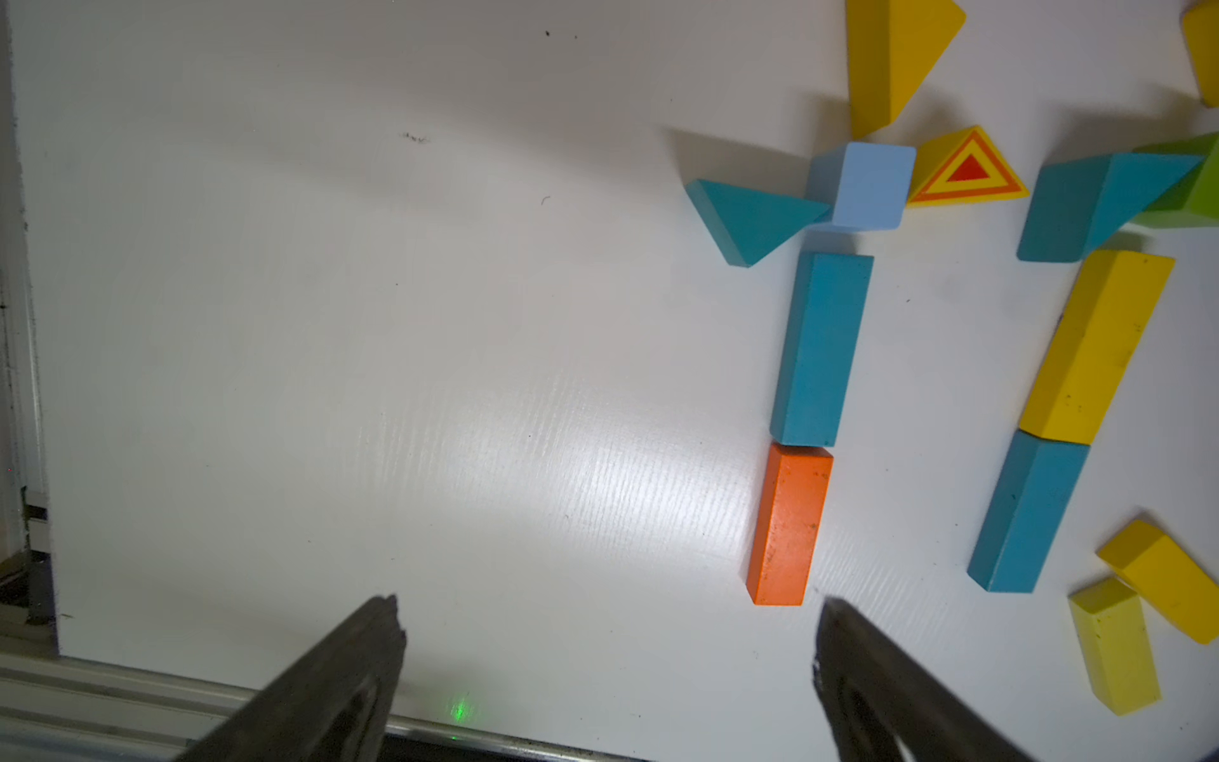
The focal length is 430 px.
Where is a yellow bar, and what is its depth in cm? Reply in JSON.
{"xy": [1106, 609], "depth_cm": 25.6}
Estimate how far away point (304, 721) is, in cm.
6.6
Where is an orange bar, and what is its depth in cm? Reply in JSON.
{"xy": [797, 467], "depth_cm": 22.3}
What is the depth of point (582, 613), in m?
0.260
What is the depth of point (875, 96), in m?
0.176
